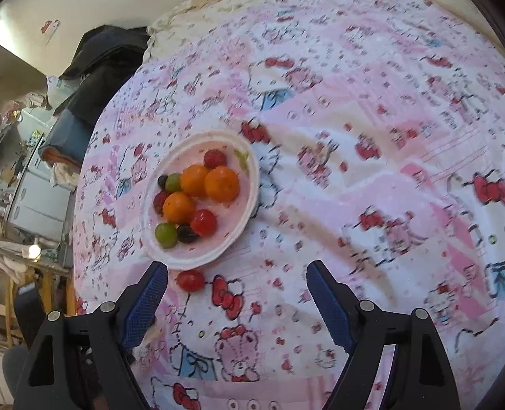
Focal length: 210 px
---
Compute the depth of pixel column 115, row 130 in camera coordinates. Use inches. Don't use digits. seventeen inches
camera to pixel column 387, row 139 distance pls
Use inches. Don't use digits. seven inches
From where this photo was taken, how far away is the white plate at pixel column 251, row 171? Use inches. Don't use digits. ten inches
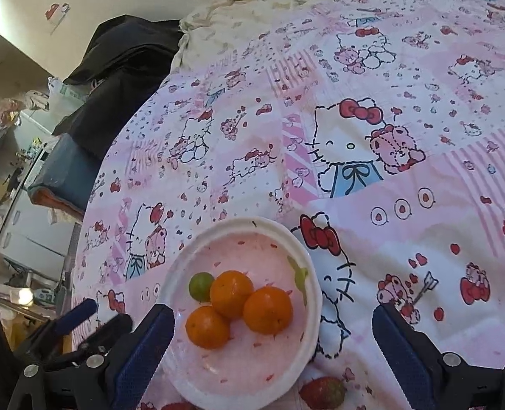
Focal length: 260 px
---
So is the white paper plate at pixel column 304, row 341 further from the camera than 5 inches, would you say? yes
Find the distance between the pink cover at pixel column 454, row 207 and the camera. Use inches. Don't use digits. six inches
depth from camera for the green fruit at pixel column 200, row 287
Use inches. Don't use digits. ten inches
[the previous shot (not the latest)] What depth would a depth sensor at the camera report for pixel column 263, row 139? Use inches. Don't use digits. ten inches
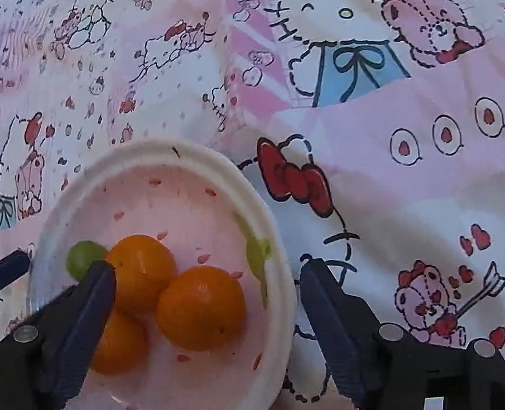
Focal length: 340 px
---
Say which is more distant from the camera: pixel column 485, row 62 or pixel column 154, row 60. pixel column 154, row 60
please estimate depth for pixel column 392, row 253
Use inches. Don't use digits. six inches
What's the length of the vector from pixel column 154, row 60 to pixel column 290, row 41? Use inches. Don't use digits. four inches
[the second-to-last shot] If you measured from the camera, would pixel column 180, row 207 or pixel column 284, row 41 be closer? pixel column 180, row 207
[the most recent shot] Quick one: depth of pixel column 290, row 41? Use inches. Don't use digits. seven inches
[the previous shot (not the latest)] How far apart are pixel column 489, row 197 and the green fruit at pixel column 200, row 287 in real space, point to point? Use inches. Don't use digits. eleven inches
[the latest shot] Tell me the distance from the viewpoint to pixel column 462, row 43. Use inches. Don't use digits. five inches
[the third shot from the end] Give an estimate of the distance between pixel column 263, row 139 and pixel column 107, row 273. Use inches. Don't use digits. thirteen inches
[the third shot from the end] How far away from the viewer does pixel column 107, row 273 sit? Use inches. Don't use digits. eleven inches
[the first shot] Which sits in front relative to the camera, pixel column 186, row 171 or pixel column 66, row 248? pixel column 186, row 171
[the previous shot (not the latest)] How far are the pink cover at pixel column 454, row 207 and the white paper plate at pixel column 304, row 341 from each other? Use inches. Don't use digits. six inches
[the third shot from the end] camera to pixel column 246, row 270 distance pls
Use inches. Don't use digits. nine inches
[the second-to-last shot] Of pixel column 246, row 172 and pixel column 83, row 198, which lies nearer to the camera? pixel column 246, row 172
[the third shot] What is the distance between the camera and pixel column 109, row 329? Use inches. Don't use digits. seven inches
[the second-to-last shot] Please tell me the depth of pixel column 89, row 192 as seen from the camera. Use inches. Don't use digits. twenty-one inches
